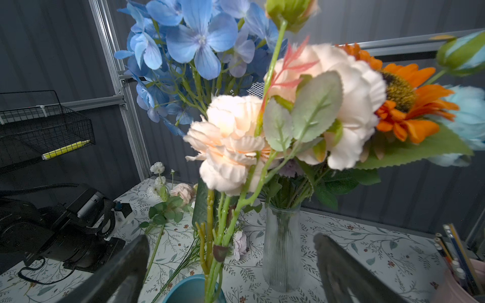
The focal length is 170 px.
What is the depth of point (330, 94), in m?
0.081
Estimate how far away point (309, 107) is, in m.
0.088
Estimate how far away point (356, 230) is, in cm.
49.7
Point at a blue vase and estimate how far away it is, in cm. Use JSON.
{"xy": [187, 291], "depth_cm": 19.4}
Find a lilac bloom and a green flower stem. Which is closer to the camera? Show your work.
Lilac bloom: pixel (196, 39), depth: about 12.2 cm
Green flower stem: pixel (159, 238), depth: about 51.6 cm
Depths: 12.2 < 51.6
Closer to the camera: lilac bloom
